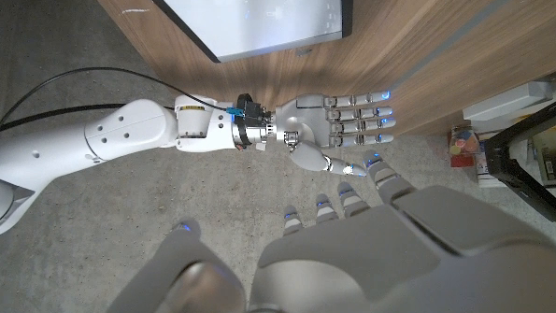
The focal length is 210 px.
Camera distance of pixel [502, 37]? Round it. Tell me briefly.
30 centimeters, roughly.
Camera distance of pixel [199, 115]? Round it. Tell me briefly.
37 centimeters, roughly.
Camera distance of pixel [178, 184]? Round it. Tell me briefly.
75 centimeters, roughly.
